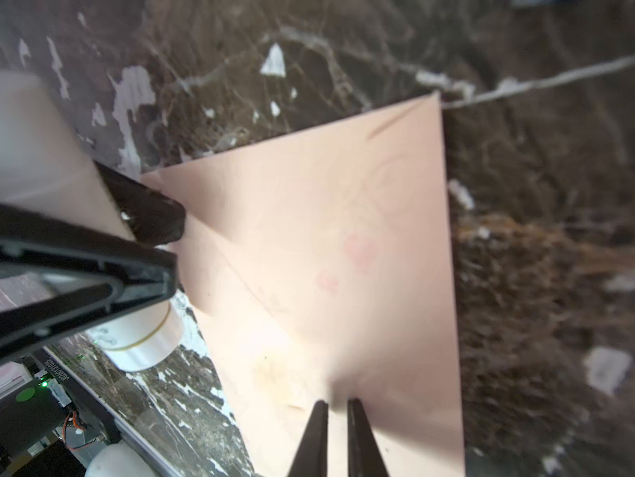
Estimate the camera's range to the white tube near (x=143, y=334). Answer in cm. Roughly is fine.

10cm

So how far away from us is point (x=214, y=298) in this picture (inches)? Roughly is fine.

5in

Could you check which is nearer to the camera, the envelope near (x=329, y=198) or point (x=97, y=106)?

the envelope near (x=329, y=198)

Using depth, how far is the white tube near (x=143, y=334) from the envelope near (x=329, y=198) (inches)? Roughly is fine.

3in

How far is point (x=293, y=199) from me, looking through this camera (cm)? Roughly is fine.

7cm

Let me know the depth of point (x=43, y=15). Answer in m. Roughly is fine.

0.10m

